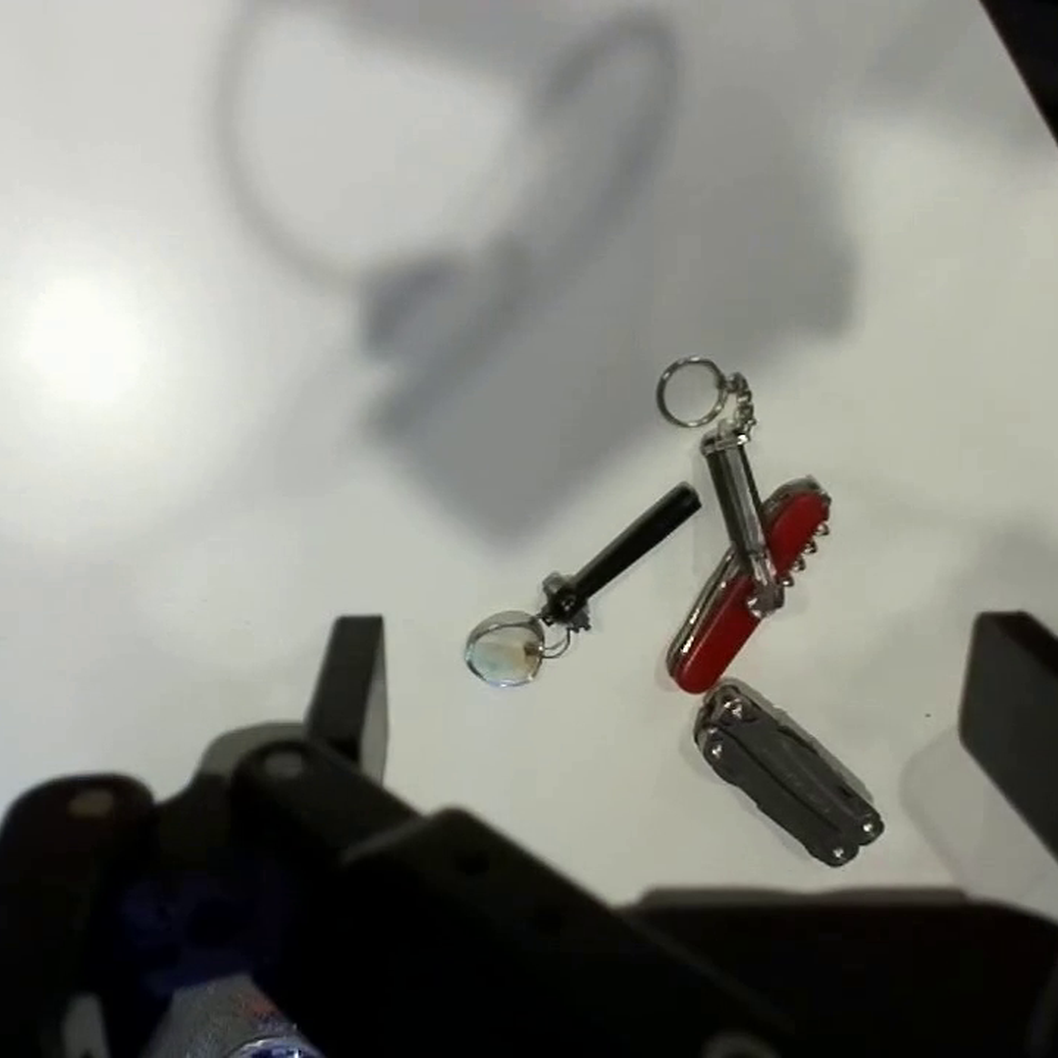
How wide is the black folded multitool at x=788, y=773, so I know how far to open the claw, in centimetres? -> About 4cm
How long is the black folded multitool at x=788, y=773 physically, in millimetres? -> About 94mm
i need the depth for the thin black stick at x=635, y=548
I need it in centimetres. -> About 41cm
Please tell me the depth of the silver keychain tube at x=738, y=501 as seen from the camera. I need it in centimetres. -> About 40cm
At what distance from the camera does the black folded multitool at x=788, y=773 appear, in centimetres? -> About 43cm
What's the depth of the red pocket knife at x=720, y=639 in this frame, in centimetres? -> About 42cm
